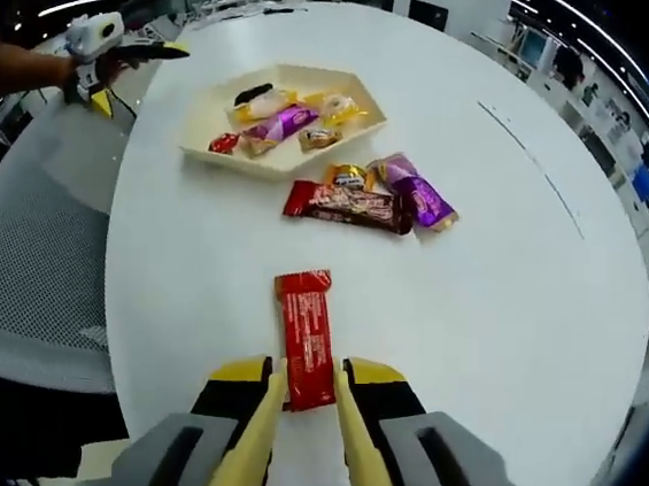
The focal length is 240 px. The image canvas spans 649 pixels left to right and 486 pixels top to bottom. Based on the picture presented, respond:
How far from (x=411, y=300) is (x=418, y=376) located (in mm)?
54

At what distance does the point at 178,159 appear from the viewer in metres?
0.221

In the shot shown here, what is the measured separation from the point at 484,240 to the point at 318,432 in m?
0.203

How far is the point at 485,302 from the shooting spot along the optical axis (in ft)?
0.525

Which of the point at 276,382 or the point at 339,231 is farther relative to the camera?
the point at 339,231

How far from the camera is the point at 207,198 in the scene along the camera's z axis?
19.6 cm

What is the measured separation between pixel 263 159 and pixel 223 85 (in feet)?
0.480

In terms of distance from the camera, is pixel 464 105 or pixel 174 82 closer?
pixel 464 105

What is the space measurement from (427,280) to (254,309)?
0.413 ft

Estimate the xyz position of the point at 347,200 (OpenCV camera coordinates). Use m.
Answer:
(0.018, -0.032, 0.182)

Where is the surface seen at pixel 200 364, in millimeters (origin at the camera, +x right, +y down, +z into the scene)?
(-83, 82, 133)

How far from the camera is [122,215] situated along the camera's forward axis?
0.187 meters

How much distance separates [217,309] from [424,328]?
0.144 meters

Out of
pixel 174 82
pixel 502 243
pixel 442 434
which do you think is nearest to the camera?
pixel 442 434

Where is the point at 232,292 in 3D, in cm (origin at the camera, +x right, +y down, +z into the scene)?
(-6.4, 3.4, 15.8)

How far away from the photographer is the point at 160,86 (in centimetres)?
33.5

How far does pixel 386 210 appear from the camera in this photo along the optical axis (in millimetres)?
180

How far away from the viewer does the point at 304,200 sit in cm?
18.3

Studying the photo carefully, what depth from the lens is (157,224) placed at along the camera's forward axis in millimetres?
182

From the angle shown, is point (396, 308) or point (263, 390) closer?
point (263, 390)

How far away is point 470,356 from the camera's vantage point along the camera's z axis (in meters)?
0.141

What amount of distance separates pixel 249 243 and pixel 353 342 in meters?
0.103

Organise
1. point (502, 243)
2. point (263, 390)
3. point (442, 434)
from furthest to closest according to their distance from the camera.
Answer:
point (502, 243) → point (263, 390) → point (442, 434)
